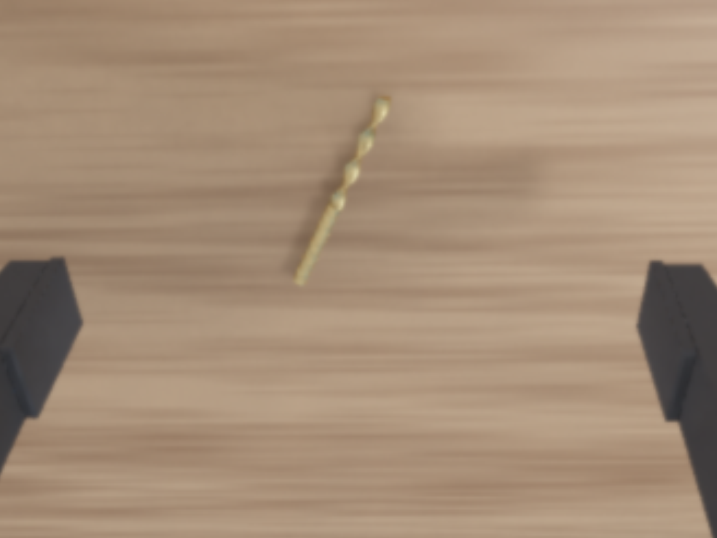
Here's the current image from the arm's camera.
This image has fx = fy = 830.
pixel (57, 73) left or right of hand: left
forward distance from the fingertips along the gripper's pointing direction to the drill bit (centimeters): 4
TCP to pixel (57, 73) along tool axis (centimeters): 4
